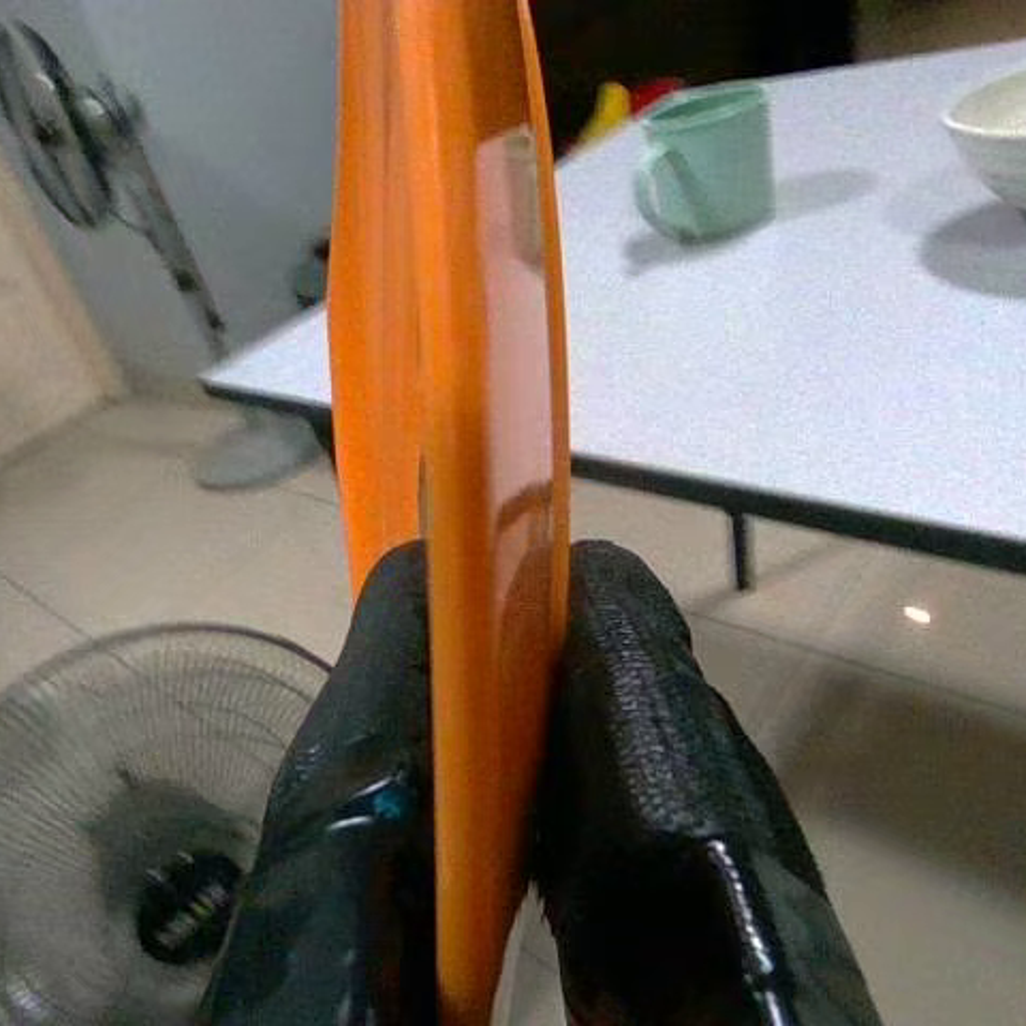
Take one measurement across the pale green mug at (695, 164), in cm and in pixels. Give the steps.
Actual size ≈ 8.8 cm
Edges: (636, 169), (770, 160)
Size in the image = sqrt((770 - 636)^2 + (169 - 160)^2) = 134 px
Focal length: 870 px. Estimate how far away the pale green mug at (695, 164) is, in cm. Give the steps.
Distance = focal length * actual size / size in the image = 870 * 8.8 / 134 = 57.1 cm
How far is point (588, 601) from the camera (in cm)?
7.6
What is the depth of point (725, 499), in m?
0.352
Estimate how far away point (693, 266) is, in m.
0.524
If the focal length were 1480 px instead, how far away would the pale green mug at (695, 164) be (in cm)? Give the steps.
Distance = focal length * actual size / size in the image = 1480 * 8.8 / 134 = 97.2 cm
